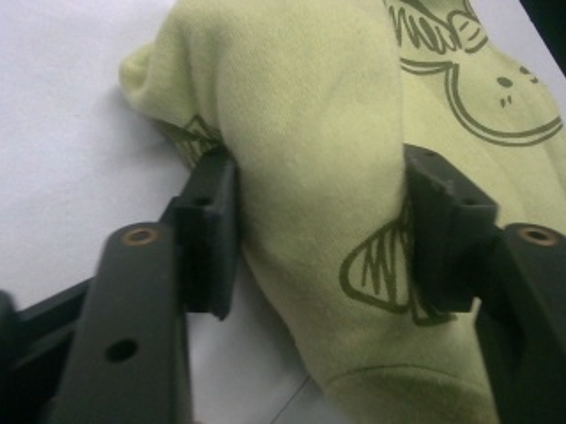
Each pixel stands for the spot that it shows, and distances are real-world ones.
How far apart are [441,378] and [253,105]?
7.0 centimetres

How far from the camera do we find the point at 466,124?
0.397 feet

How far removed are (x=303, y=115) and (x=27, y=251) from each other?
65 mm

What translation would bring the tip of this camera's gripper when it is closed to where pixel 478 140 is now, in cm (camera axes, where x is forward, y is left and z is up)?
(1.5, -5.6, 1.9)

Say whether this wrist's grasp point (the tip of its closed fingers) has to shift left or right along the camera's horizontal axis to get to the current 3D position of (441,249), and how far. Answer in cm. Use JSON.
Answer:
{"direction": "right", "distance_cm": 2.4}

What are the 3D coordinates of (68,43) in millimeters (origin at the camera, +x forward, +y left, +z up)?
(101, 56, 44)

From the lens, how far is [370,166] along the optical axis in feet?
0.269

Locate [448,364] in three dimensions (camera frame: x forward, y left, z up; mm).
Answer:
(81, -36, -33)

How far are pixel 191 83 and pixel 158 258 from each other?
0.045 metres

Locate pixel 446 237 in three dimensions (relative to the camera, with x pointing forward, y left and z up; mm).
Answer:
(72, -31, -5)

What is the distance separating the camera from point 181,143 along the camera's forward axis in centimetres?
10.3

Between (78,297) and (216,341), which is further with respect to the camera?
(216,341)

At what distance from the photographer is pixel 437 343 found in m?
0.082

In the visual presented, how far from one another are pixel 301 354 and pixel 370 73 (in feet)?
0.237

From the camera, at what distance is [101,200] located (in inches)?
3.67

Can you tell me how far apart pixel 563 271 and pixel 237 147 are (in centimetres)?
6.3

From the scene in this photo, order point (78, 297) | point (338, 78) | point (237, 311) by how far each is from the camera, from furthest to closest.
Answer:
point (237, 311) → point (338, 78) → point (78, 297)

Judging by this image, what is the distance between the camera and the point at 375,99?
0.087m

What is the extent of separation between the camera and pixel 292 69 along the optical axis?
8.0 cm

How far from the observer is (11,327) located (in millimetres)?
55

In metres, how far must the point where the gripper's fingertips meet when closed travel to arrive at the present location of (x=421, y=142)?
0.038

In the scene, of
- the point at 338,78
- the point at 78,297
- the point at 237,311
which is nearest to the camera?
the point at 78,297

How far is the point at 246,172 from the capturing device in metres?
0.082

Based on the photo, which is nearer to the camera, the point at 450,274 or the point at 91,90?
the point at 450,274

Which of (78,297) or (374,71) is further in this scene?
(374,71)

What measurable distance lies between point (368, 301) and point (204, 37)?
6.6 centimetres

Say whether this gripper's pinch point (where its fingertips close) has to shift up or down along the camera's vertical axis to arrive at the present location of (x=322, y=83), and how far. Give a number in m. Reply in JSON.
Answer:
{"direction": "up", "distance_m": 0.023}
